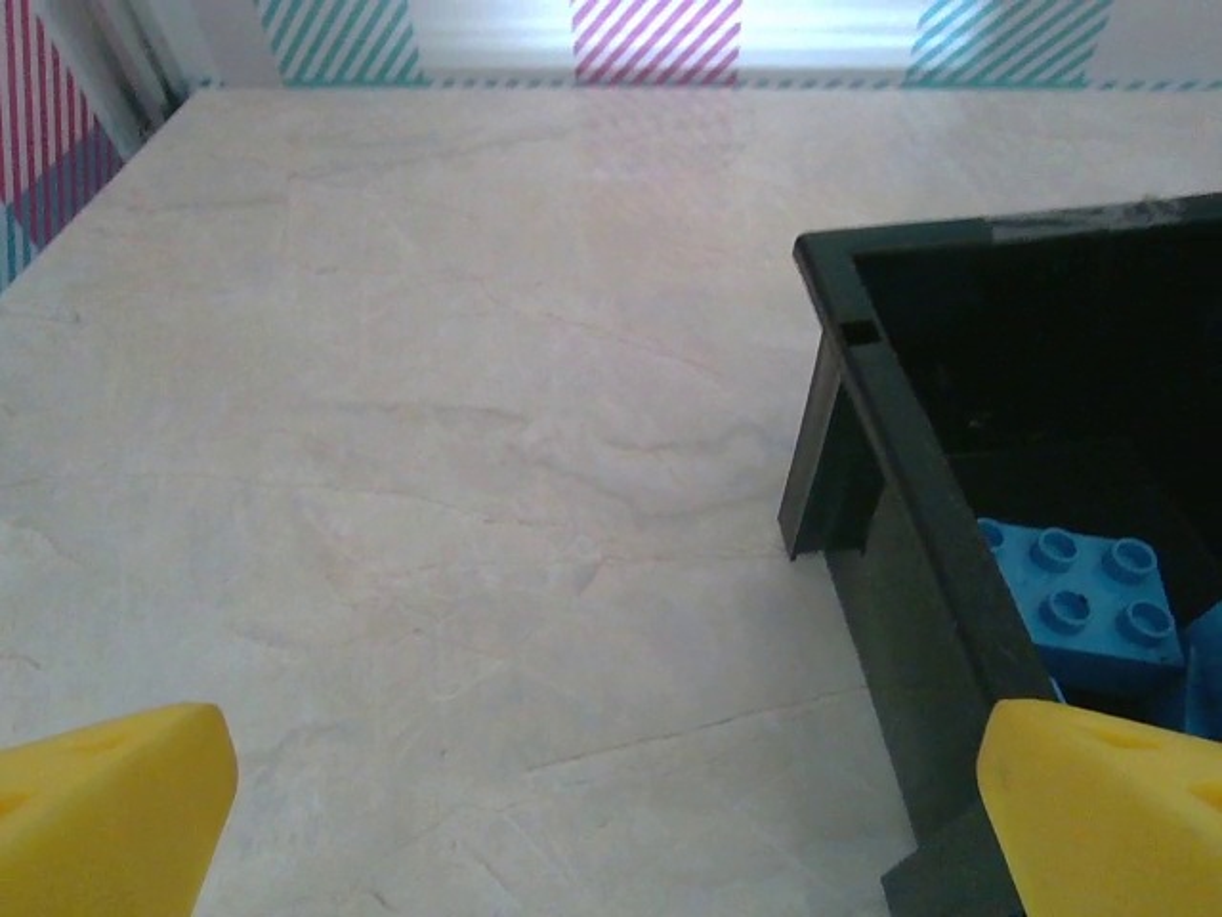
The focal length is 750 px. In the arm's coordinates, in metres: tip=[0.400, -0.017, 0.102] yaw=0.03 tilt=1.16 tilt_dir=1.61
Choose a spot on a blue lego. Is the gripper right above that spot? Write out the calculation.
Blue lego: pixel (1089, 602)
Where the gripper would land: (619, 890)
Offset right in the image ≈ 0.107 m
Offset up in the image ≈ 0.050 m
Image right, in the arm's axes = (cos(yaw), sin(yaw)) = (cos(0.03), sin(0.03)) = (1.000, 0.030)
Image up, in the arm's axes = (-sin(yaw), cos(yaw)) = (-0.030, 1.000)
Move = offset right · image right + offset up · image up = 0.107 · (1.000, 0.030) + 0.050 · (-0.030, 1.000) = (0.105, 0.053) m
Target = tip + move = (0.400, -0.017) + (0.105, 0.053) = (0.505, 0.036) m
Distance to move = √(0.105² + 0.053²) = 0.118 m
Lined up (within 0.02 m)? 0.118 ≥ 0.02, so no
